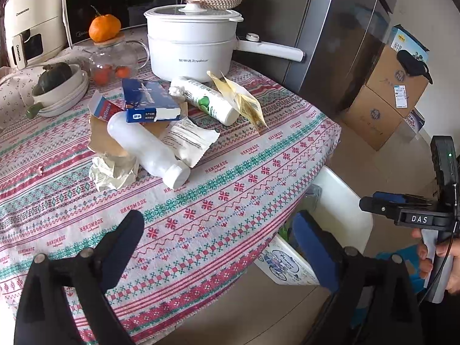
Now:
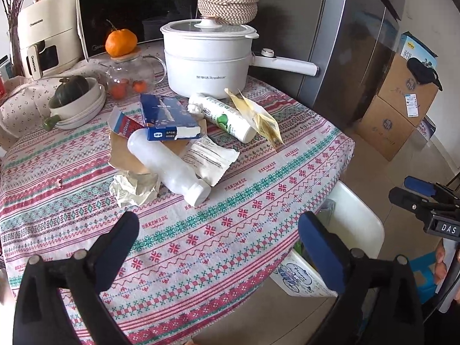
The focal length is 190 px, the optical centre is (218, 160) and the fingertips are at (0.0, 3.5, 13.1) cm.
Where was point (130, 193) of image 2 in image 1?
[108, 176]
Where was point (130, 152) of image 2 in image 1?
[109, 136]
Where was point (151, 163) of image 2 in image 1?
[130, 145]
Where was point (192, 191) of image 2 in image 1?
[170, 172]
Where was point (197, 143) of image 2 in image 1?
[178, 124]
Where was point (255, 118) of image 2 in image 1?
[237, 99]
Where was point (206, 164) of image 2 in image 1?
[185, 146]
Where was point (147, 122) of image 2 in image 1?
[127, 104]
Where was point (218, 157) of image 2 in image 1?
[198, 138]
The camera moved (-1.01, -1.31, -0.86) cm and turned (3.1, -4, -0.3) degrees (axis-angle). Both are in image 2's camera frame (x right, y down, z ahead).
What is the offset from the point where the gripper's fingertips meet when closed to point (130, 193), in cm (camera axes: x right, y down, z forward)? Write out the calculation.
In image 1: (108, 176)
Lens distortion: too large to triangulate
Depth ≈ 25.6 cm
Right of the camera ≈ -12.9 cm
Down from the camera ≈ 4.9 cm
From the fingertips = (right, down, depth) - fingertips = (-12.9, 4.9, 25.6) - (0.0, 3.5, 13.1) = (-12.9, 1.4, 12.5) cm
Would closing now pinch that exact spot? no
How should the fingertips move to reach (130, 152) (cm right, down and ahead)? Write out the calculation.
In image 1: (109, 136)
Lens distortion: too large to triangulate
Depth ≈ 31.8 cm
Right of the camera ≈ -15.9 cm
Down from the camera ≈ -1.3 cm
From the fingertips = (right, down, depth) - fingertips = (-15.9, -1.3, 31.8) - (0.0, 3.5, 13.1) = (-15.9, -4.8, 18.7) cm
Would closing now pinch that exact spot? no
